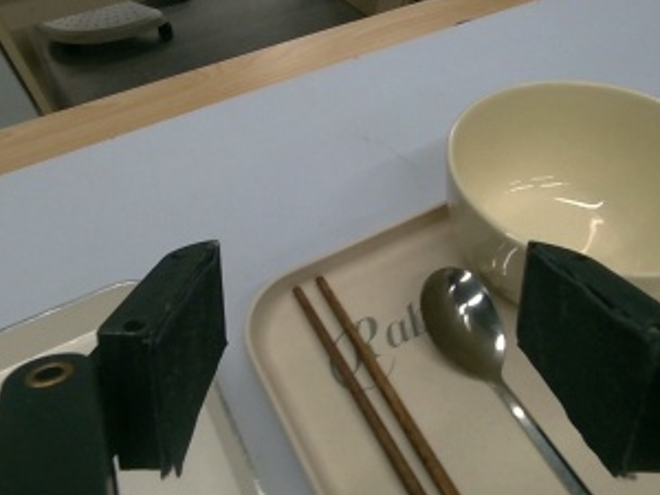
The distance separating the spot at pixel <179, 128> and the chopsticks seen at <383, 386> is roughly 232 millimetres.
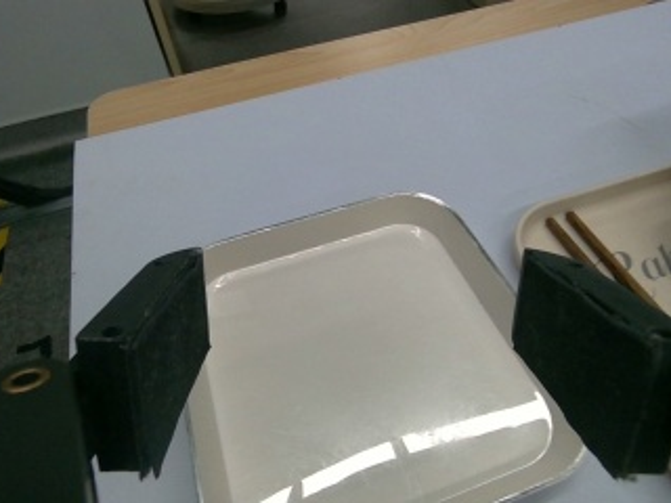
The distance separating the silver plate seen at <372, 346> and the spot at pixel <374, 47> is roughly 312 millimetres.
